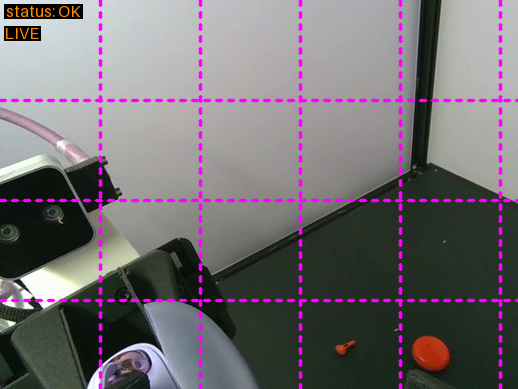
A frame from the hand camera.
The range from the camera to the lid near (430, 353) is 49.2 cm.
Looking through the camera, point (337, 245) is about 73.0 cm away.
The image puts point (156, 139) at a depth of 60.6 cm.
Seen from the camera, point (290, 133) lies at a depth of 72.7 cm.
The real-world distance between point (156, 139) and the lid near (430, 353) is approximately 54.3 cm.
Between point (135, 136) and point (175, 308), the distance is 51.1 cm.
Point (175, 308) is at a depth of 12.8 cm.
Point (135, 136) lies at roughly 58.9 cm from the camera.
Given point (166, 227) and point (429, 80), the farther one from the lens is point (429, 80).
